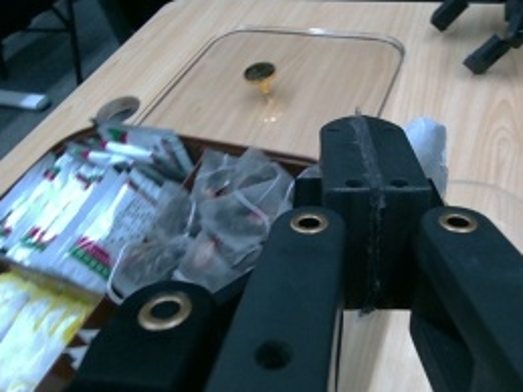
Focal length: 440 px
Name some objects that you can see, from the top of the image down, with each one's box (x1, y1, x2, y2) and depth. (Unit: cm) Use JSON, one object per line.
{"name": "clear plastic tray", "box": [137, 28, 404, 158], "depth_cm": 46.7}
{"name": "small gold black object", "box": [244, 63, 277, 95], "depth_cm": 42.7}

